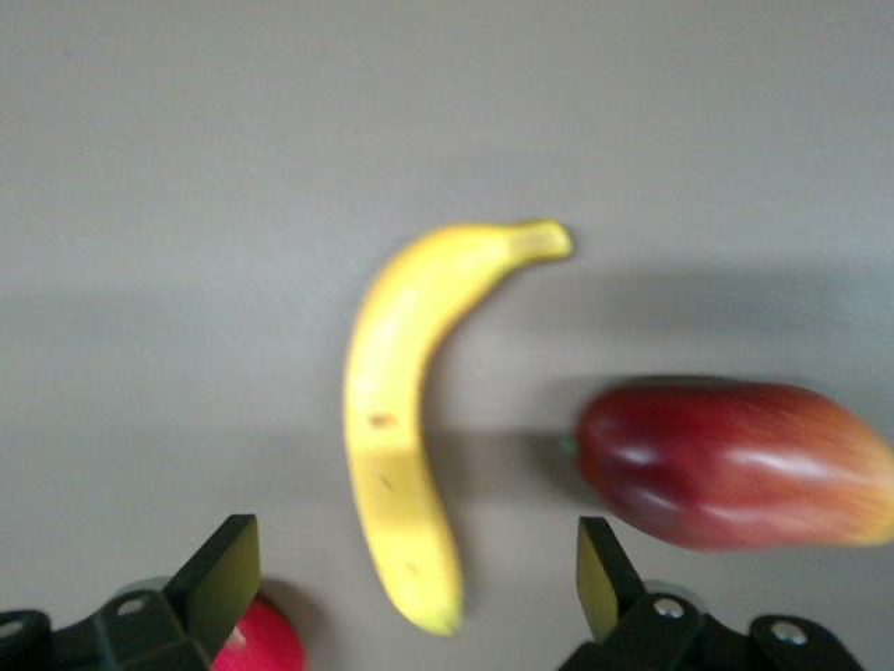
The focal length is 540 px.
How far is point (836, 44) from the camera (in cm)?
22.0
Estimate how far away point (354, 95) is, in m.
0.255
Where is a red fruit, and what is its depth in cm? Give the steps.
Position in the image: (706, 462)
Edges: (734, 382), (734, 547)
Span in pixels = 547 − 382 = 165 px
Actual span ≈ 6.0 cm
Depth = focal length × actual span / span in pixels = 540 × 6.0 / 165 = 19.6 cm
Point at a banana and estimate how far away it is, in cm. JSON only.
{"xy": [444, 271], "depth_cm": 22.4}
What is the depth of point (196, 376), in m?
0.278
